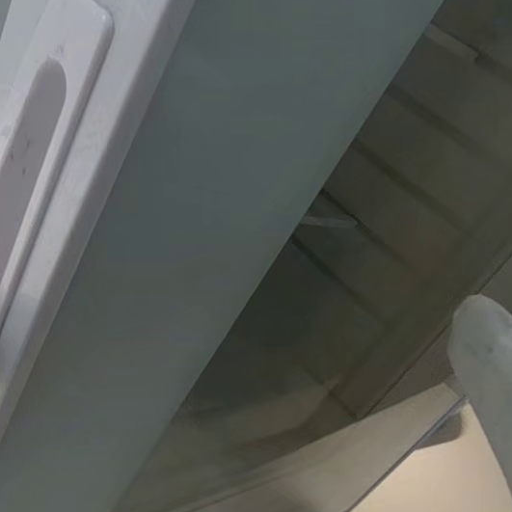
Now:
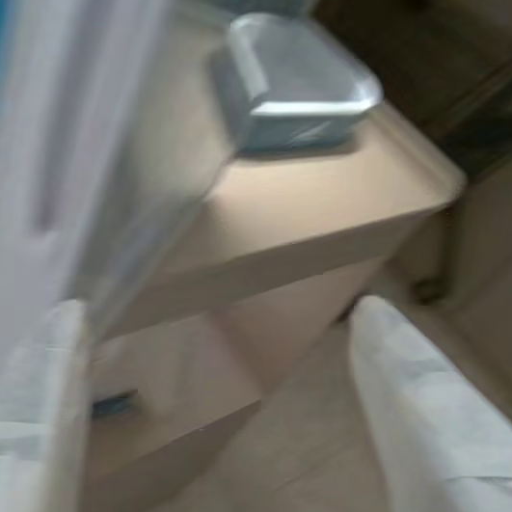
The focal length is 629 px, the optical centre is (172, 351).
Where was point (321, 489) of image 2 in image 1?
out of view
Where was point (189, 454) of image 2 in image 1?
out of view
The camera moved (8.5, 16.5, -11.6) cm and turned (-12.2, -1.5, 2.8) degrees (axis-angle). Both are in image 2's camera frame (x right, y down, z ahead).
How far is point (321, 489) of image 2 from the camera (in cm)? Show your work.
Same point in image 1: out of view, so can't triangulate
Depth ≈ 165.3 cm
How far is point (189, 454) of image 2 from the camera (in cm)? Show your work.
Same point in image 1: out of view, so can't triangulate
Depth ≈ 120.9 cm
